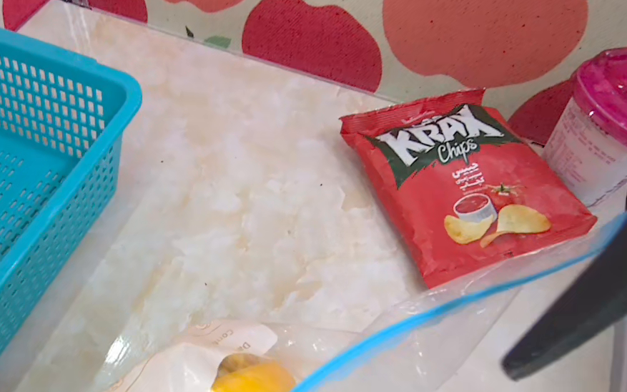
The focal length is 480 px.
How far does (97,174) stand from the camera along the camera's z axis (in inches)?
15.12

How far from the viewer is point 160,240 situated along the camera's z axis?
0.433m

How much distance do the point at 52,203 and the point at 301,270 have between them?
22.0 cm

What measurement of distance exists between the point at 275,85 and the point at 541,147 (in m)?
0.288

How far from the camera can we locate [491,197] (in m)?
0.481

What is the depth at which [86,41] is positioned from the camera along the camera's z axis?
0.599m

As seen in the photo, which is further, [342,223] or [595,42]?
[595,42]

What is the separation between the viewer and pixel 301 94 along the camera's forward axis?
1.910ft

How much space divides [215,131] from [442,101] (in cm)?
23.4

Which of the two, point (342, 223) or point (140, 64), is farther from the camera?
point (140, 64)

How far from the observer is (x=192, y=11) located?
2.216 ft

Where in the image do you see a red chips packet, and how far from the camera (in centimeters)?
(466, 182), 48.5 centimeters

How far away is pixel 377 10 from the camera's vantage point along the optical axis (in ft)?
1.968

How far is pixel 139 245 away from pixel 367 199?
225mm

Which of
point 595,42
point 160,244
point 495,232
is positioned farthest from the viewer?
point 595,42

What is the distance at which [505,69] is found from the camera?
600 mm

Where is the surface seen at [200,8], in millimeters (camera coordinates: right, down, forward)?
(-156, -232, 667)

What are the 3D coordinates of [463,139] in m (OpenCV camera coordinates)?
(0.132, -0.045, 0.506)
